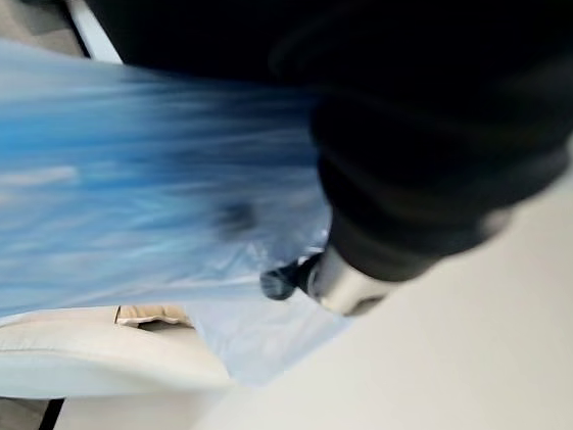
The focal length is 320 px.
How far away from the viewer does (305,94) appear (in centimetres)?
7.1

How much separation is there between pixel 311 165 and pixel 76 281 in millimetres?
125

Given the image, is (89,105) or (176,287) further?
(176,287)

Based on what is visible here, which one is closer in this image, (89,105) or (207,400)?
(89,105)

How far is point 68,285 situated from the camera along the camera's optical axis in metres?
0.147

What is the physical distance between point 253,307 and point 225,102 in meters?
0.127

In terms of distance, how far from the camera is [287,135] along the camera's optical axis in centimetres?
11.3

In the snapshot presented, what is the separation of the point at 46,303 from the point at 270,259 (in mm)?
123

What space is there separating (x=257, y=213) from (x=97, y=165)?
0.205 ft

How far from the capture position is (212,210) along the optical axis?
132mm

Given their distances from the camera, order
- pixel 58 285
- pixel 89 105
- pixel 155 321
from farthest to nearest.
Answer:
pixel 155 321, pixel 58 285, pixel 89 105

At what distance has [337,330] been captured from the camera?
0.228 metres

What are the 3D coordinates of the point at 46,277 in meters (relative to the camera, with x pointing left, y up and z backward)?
(0.108, -0.028, -0.144)

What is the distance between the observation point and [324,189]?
0.207 ft

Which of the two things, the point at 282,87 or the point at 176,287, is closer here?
the point at 282,87

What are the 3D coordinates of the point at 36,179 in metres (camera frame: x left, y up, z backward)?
(0.095, 0.013, -0.125)

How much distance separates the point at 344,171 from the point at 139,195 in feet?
0.326

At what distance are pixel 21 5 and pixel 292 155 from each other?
1457 millimetres

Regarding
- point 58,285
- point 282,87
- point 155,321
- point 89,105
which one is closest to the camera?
point 282,87

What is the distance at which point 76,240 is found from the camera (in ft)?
0.447

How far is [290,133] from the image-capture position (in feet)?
0.363

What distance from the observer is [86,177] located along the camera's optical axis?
125 millimetres

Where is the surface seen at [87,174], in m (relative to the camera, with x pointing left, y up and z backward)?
(0.076, 0.015, -0.124)
